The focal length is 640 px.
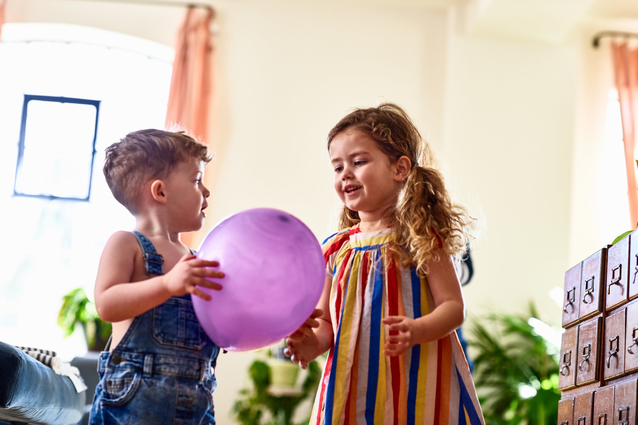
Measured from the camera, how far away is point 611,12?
4996 millimetres

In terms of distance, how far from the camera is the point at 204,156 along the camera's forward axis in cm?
148

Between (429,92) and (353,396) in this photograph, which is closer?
(353,396)

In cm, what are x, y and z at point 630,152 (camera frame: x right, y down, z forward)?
(236, -46, 482)

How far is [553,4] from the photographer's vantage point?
4539 millimetres

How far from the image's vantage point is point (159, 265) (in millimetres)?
1316

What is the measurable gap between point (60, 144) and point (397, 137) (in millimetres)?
4226

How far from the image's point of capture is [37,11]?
5.01 metres

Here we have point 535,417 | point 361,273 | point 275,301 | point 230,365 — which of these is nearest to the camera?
point 275,301

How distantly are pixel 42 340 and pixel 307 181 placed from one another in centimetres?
228

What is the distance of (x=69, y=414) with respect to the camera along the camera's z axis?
2.10 meters

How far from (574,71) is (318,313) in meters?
4.31

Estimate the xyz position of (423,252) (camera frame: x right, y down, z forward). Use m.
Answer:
(0.23, 0.09, 1.41)

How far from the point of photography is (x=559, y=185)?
482cm

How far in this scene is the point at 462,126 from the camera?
4.84m

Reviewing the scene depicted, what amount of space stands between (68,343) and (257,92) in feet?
7.63

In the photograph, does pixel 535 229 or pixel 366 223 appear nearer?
pixel 366 223

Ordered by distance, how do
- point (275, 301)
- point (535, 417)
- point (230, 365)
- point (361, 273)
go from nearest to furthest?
1. point (275, 301)
2. point (361, 273)
3. point (535, 417)
4. point (230, 365)

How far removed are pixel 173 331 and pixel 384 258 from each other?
1.68ft

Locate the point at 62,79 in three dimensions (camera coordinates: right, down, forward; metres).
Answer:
(-2.09, -1.08, 5.18)

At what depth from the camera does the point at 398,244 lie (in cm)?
148

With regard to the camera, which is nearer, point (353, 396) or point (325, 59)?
point (353, 396)

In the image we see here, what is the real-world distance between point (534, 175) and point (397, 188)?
139 inches
